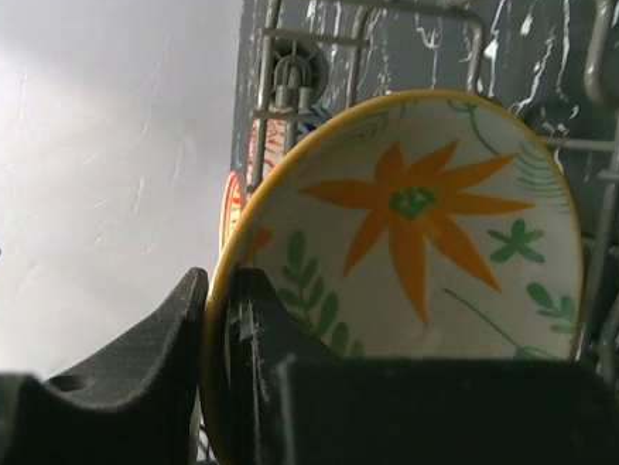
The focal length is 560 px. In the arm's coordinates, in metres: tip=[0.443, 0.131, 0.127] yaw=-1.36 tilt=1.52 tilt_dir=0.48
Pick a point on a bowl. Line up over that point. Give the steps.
Bowl: pixel (414, 231)
Going straight down, the gripper lands at: (499, 291)
Offset right in the image ~ 0.002 m
Offset up in the image ~ 0.017 m
Image right, in the arm's axes = (cos(yaw), sin(yaw)) = (cos(-1.36), sin(-1.36)) = (0.209, -0.978)
Image up, in the arm's axes = (-sin(yaw), cos(yaw)) = (0.978, 0.209)
Move = offset right * image right + offset up * image up = 0.002 * (0.209, -0.978) + 0.017 * (0.978, 0.209) = (0.017, 0.002) m
New position = tip + move = (0.443, 0.131) + (0.017, 0.002) = (0.460, 0.133) m
Length of the move = sqrt(0.017**2 + 0.002**2) = 0.017 m
Lined up to begin with (within 0.02 m)? 0.017 < 0.02, so yes
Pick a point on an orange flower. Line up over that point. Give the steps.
Orange flower: pixel (411, 202)
Going straight down, the gripper lands at: (499, 291)
Offset right in the image ~ 0.008 m, ignoring height (the point only appears left of the landing spot because of the viewpoint)
Offset up in the image ~ 0.023 m
Image right, in the arm's axes = (cos(yaw), sin(yaw)) = (cos(-1.36), sin(-1.36)) = (0.209, -0.978)
Image up, in the arm's axes = (-sin(yaw), cos(yaw)) = (0.978, 0.209)
Move = offset right * image right + offset up * image up = 0.008 * (0.209, -0.978) + 0.023 * (0.978, 0.209) = (0.024, -0.003) m
New position = tip + move = (0.443, 0.131) + (0.024, -0.003) = (0.467, 0.128) m
Length of the move = sqrt(0.024**2 + (-0.003)**2) = 0.024 m
Lined up to begin with (within 0.02 m)? 0.024 >= 0.02, so no
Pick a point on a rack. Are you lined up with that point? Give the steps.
Rack: pixel (618, 248)
Going straight down, the gripper lands at: (499, 291)
Offset right in the image ~ 0.016 m
Offset up in the image ~ 0.010 m
Image right, in the arm's axes = (cos(yaw), sin(yaw)) = (cos(-1.36), sin(-1.36)) = (0.209, -0.978)
Image up, in the arm's axes = (-sin(yaw), cos(yaw)) = (0.978, 0.209)
Move = offset right * image right + offset up * image up = 0.016 * (0.209, -0.978) + 0.010 * (0.978, 0.209) = (0.013, -0.014) m
New position = tip + move = (0.443, 0.131) + (0.013, -0.014) = (0.456, 0.117) m
Length of the move = sqrt(0.013**2 + (-0.014)**2) = 0.019 m
Lined up (within 0.02 m)? 0.019 < 0.02, so yes
